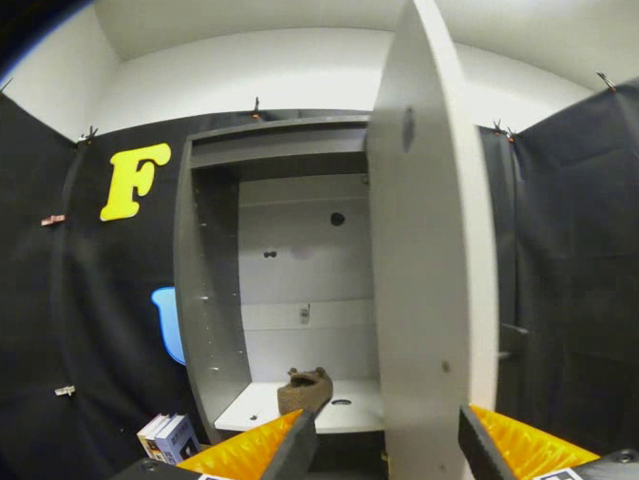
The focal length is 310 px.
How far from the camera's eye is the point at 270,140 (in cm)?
55.2

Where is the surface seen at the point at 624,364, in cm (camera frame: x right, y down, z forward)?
(88.6, 39.9, 51.0)

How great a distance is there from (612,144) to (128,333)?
5.532ft

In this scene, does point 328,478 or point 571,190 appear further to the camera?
point 571,190

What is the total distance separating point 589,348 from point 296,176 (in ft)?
3.620

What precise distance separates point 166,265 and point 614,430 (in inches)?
60.74

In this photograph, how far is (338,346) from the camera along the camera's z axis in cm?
74.9

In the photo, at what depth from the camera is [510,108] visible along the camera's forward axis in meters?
1.217

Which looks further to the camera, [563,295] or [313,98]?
[313,98]

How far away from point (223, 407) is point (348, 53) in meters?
1.493

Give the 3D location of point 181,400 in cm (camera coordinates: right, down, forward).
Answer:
(-46.6, 53.7, 78.5)

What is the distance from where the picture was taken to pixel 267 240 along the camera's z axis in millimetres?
798

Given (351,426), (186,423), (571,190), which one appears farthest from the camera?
(571,190)

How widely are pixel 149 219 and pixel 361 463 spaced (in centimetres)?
96.1

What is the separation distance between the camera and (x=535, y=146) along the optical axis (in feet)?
3.345

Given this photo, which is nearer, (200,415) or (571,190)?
(200,415)

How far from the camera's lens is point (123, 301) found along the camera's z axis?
0.844 meters

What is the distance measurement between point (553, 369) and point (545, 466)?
1192 millimetres

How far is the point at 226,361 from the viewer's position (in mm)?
615

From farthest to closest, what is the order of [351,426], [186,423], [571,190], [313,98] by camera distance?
[313,98], [571,190], [186,423], [351,426]

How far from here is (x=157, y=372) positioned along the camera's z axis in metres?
0.803

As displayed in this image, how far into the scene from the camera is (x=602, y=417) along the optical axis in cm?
51.6

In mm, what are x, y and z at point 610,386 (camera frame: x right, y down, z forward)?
(884, 501, 534)
